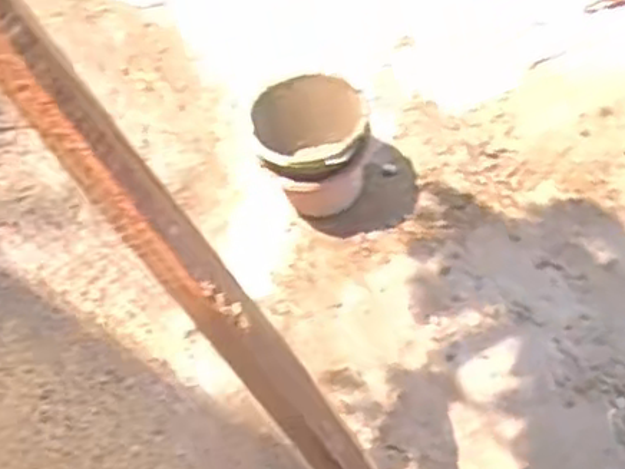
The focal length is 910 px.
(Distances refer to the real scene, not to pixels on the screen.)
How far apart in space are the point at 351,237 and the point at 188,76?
0.580m

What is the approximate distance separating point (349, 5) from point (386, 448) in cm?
108.4

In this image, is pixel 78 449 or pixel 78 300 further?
pixel 78 300

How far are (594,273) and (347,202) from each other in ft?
1.596

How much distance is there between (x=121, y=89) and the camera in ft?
6.641

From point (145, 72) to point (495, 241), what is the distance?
87.6 centimetres

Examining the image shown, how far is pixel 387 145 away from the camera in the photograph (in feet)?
6.138

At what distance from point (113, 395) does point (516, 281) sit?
742mm

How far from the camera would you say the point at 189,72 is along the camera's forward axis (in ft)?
6.721

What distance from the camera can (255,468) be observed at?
1.496m

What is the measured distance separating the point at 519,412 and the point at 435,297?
0.865ft

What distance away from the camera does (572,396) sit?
1506 millimetres

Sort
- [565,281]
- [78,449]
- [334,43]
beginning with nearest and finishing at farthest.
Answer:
[78,449] → [565,281] → [334,43]

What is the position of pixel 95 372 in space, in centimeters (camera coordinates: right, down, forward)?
(-38.3, 24.3, 161.9)

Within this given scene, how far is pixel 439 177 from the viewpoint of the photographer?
1812 mm

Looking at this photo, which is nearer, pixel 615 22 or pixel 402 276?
pixel 402 276

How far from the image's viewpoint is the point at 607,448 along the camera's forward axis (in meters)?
1.453

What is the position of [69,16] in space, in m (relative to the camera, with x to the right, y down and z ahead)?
(-0.574, -0.515, 2.168)

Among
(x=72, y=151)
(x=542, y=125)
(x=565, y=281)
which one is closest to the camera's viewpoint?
(x=72, y=151)

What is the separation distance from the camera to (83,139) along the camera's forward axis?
0.830 m

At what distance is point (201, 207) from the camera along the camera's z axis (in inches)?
70.07

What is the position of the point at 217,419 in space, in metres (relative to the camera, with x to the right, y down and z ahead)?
(-0.161, 0.313, 1.550)
